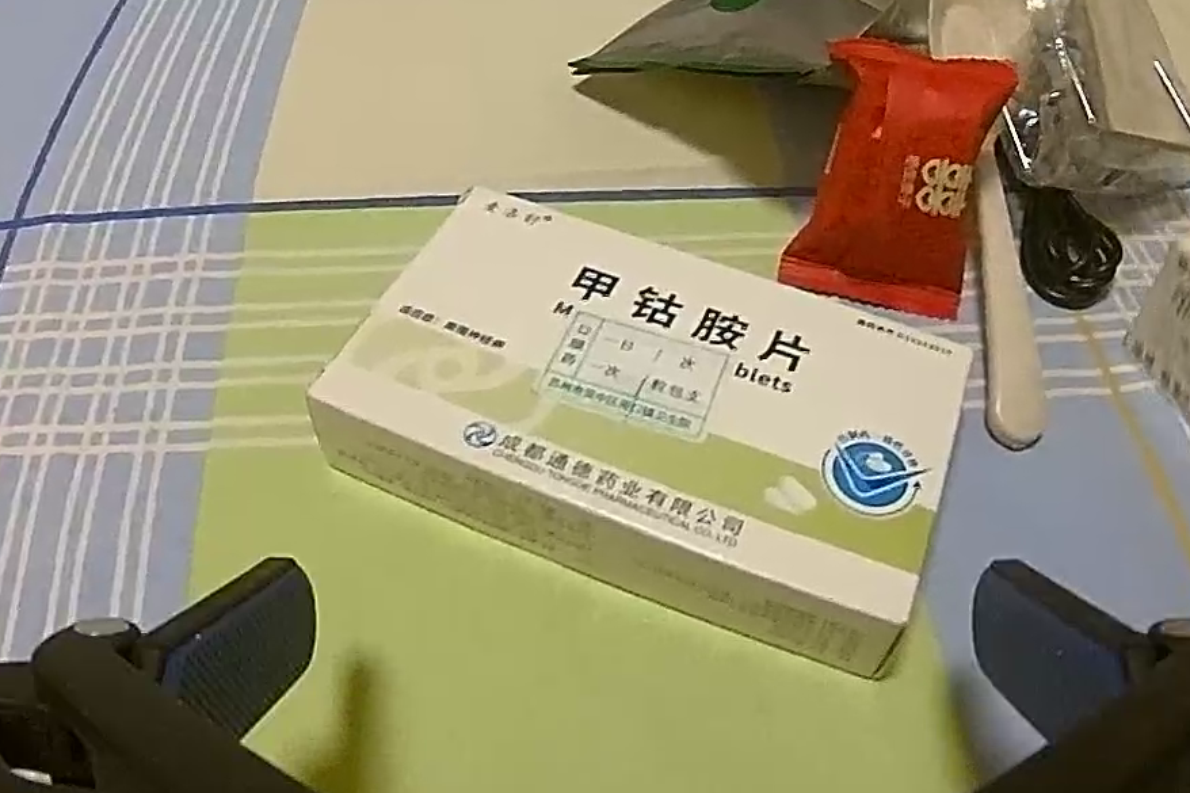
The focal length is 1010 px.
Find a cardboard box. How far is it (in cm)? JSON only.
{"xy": [721, 442], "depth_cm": 18.5}
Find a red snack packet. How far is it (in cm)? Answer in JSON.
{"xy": [887, 228], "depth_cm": 23.7}
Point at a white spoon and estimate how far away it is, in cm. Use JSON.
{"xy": [971, 26], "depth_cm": 25.3}
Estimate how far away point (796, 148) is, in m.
0.280
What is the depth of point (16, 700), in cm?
7.8
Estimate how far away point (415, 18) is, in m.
0.308
